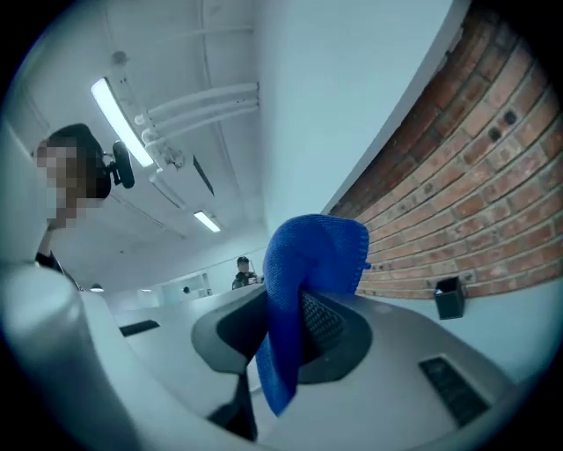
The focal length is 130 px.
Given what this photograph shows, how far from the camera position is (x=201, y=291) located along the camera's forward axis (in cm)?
393.8

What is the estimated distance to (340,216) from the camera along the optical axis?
889mm

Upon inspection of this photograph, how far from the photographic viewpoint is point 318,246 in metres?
0.10

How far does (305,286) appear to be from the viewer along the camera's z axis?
9.6 cm

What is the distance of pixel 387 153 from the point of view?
1.414ft

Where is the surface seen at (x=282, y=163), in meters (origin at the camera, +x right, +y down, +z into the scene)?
(-0.004, -0.538, 1.194)

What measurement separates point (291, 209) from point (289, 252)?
4.396 ft

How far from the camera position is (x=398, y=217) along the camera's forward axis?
48.3cm

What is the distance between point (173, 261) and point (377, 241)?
560.6cm

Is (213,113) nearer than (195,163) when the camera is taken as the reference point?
Yes

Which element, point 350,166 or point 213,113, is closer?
point 350,166

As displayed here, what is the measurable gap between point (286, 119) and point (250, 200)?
9.178 ft

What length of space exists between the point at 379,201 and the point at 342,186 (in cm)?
19.5

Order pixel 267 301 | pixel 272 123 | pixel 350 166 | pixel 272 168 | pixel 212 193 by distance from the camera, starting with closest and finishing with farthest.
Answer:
pixel 267 301
pixel 350 166
pixel 272 123
pixel 272 168
pixel 212 193

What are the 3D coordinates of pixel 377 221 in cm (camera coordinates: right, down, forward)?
(48.6, 0.5, 60.0)

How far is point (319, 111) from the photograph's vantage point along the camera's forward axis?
0.52 metres

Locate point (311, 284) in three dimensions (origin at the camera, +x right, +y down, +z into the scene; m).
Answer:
(0.023, 0.051, 0.097)

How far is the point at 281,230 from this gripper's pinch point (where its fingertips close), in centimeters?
4.6

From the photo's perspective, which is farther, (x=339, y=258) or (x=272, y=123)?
(x=272, y=123)

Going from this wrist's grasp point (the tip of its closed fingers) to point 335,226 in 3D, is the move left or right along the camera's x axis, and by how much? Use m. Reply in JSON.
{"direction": "right", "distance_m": 0.049}

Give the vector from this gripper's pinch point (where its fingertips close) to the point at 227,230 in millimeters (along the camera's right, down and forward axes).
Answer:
(-1970, 290, 4394)

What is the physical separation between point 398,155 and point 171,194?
2664mm

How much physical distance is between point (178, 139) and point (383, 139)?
243.6 cm

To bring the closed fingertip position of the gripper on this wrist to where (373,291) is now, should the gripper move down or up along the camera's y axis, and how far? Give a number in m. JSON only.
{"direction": "down", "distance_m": 0.434}

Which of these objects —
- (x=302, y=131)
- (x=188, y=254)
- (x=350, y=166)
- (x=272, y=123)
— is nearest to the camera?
(x=350, y=166)

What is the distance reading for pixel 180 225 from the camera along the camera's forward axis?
3.42m

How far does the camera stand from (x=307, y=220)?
0.10m
